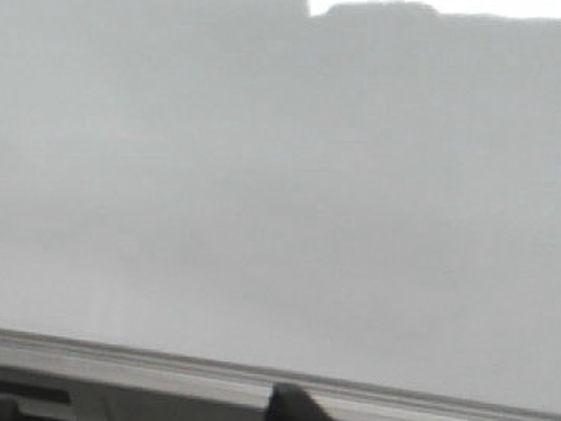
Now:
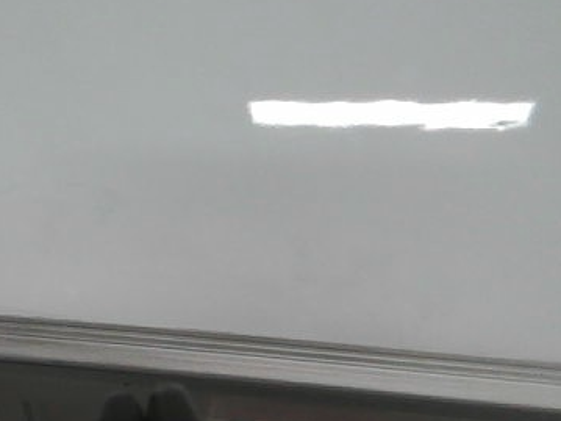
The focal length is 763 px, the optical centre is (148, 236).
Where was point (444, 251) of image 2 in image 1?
[520, 313]
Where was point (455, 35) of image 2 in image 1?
[549, 108]
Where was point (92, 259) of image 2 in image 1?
[174, 295]
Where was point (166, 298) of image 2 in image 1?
[244, 336]
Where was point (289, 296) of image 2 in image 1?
[364, 343]
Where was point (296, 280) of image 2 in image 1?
[371, 329]
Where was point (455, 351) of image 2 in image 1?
[523, 404]
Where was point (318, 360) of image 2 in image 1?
[388, 403]
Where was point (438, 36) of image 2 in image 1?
[531, 108]
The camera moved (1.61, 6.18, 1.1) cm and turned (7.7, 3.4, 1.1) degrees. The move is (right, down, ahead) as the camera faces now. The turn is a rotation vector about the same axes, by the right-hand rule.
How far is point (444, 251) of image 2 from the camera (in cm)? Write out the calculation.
In image 1: (520, 313)
Lens distortion: small
Without the rotation = (520, 313) rotated by (-7.7, -3.4, -1.1) degrees = (475, 408)
Parallax in y = 408 − 251 = 157 px
Pixels from centre = 408 − 236 = 172 px
Depth = (focal length × move down − pixels from centre × move ahead) / parallax = (763 × 6.18 − 172 × 1.1) / 157 = (4715.34 − 189.2) / 157 = 4526.14 / 157 = 28.8 cm
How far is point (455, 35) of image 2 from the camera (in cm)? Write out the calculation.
In image 1: (549, 108)
Lens distortion: small
Without the rotation = (549, 108) rotated by (-7.7, -3.4, -1.1) degrees = (486, 207)
Parallax in y = 207 − 35 = 172 px
Pixels from centre = 207 − 236 = -29 px
Depth = (focal length × move down − pixels from centre × move ahead) / parallax = (763 × 6.18 − (-29) × 1.1) / 172 = (4715.34 − (-31.9)) / 172 = 4747.24 / 172 = 27.6 cm
